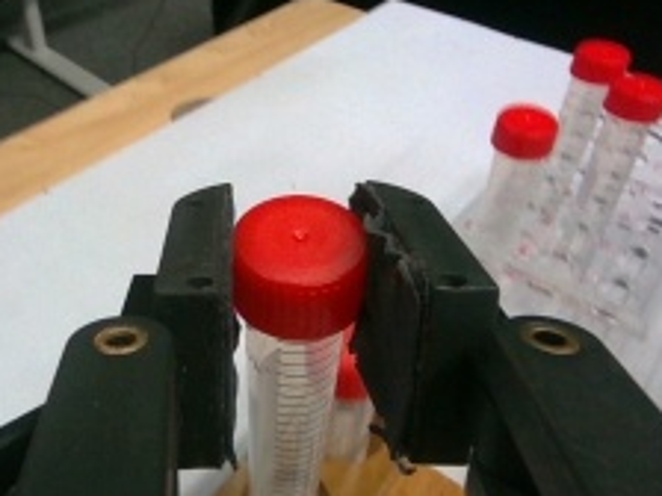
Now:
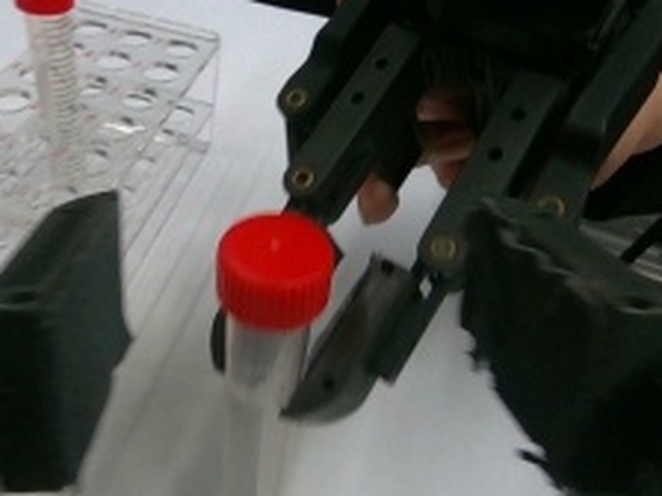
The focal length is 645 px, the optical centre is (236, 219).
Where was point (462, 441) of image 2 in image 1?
out of view
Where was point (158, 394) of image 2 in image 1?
out of view
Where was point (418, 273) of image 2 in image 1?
moved
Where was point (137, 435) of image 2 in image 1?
out of view
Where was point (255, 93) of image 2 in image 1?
out of view
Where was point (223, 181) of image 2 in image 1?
out of view
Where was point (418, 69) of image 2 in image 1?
out of view
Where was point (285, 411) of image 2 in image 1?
out of view
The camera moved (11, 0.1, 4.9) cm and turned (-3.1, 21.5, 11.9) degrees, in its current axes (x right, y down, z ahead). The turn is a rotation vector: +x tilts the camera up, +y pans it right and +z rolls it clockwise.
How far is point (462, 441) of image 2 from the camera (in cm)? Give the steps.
Same point in image 1: out of view, so can't triangulate
Estimated depth: about 24.8 cm
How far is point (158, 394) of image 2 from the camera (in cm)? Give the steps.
Same point in image 1: out of view, so can't triangulate
Estimated depth: about 25.3 cm
